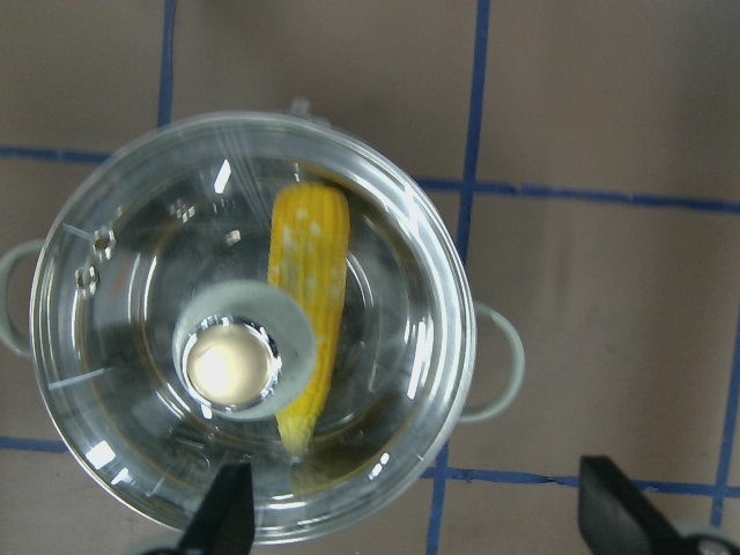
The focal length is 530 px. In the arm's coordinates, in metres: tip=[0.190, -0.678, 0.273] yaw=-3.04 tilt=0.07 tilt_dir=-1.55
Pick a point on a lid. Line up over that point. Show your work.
Lid: pixel (180, 332)
Going straight down, the gripper lands at: (389, 353)
Error right in the picture ≈ -0.105 m
Error up in the picture ≈ 0.032 m
Picture right, in the arm's axes = (cos(yaw), sin(yaw)) = (cos(-3.04), sin(-3.04)) = (-0.995, -0.101)
Picture up, in the arm's axes = (-sin(yaw), cos(yaw)) = (0.101, -0.995)
Move = error right × picture right + error up × picture up = -0.105 × (-0.995, -0.101) + 0.032 × (0.101, -0.995) = (0.108, -0.021) m
Target = tip + move = (0.190, -0.678) + (0.108, -0.021) = (0.298, -0.699) m
Length of the move = √(0.108² + (-0.021)²) = 0.110 m
Lined up before moving (within 0.02 m)? 0.110 ≥ 0.02, so no
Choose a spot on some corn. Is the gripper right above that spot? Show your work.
Corn: pixel (309, 242)
Going straight down, the gripper lands at: (389, 353)
Error right in the picture ≈ -0.050 m
Error up in the picture ≈ 0.079 m
Picture right, in the arm's axes = (cos(yaw), sin(yaw)) = (cos(-3.04), sin(-3.04)) = (-0.995, -0.101)
Picture up, in the arm's axes = (-sin(yaw), cos(yaw)) = (0.101, -0.995)
Move = error right × picture right + error up × picture up = -0.050 × (-0.995, -0.101) + 0.079 × (0.101, -0.995) = (0.058, -0.074) m
Target = tip + move = (0.190, -0.678) + (0.058, -0.074) = (0.248, -0.752) m
Length of the move = √(0.058² + (-0.074)²) = 0.094 m
Lined up (within 0.02 m)? 0.094 ≥ 0.02, so no
